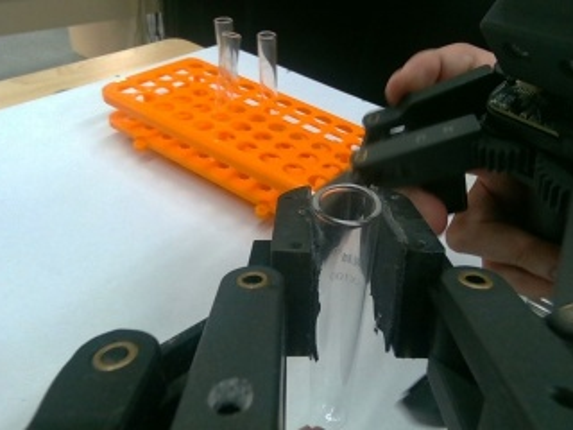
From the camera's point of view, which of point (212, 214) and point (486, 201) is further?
point (212, 214)

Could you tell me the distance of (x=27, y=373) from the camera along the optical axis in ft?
0.69

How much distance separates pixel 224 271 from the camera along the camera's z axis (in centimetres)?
27.9

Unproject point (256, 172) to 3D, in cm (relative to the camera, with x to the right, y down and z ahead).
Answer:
(-2.2, -3.2, 29.9)

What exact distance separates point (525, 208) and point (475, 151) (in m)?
0.06

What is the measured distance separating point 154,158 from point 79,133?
0.273ft

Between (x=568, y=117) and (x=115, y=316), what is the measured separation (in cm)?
24.8

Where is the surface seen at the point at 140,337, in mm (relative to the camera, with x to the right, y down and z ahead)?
(-24, 20, 65)

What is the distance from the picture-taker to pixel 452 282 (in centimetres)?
7.4

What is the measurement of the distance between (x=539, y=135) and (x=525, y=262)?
0.07 metres

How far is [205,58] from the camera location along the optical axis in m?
0.56

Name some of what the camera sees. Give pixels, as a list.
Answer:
- clear glass tube (342, 296)

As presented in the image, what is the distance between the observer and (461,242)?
183 mm

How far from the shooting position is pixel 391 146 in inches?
5.99

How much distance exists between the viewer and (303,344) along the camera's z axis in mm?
89

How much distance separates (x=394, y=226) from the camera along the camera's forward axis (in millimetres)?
87

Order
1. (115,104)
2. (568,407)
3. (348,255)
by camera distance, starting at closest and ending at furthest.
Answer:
(568,407) → (348,255) → (115,104)
